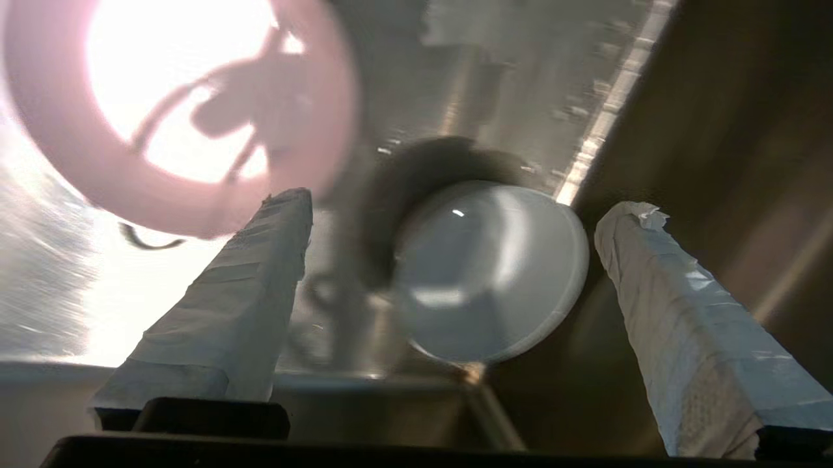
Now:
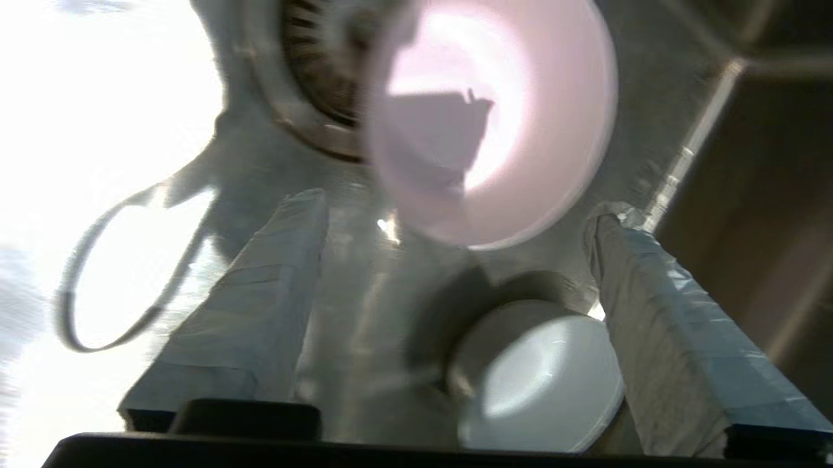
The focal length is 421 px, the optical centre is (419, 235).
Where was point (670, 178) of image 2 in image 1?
[637, 46]
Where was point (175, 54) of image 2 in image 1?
out of view
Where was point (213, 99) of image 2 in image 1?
out of view
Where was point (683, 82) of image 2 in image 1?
out of view
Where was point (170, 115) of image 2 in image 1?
out of view
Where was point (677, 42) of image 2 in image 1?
out of view
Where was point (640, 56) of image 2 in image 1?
out of view
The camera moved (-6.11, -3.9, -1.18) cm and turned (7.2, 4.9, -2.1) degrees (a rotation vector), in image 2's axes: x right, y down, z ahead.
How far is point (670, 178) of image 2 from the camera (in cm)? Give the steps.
Same point in image 1: (637, 46)
Lens distortion: small
Corrected for the turn = (637, 46) rotated by (-7.2, -4.9, 2.1) degrees = (590, 119)
Disparity in x = 590 - 670 = -80 px
Pixels from centre = 590 - 419 = 171 px
Depth = (focal length * move right - pixels from centre * move ahead) / disparity = (421 * (-6.11) - 171 * (-1.18)) / (-80) = (-2572.31 - (-201.78)) / (-80) = -2370.53 / (-80) = 29.6 cm
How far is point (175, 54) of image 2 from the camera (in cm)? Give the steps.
Same point in image 1: out of view, so can't triangulate
Estimated depth: about 17.1 cm
